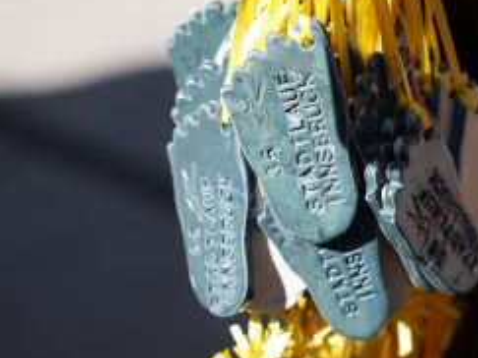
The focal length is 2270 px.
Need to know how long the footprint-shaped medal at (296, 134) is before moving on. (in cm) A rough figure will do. 8 cm.
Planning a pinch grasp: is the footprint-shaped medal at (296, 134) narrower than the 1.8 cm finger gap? No.
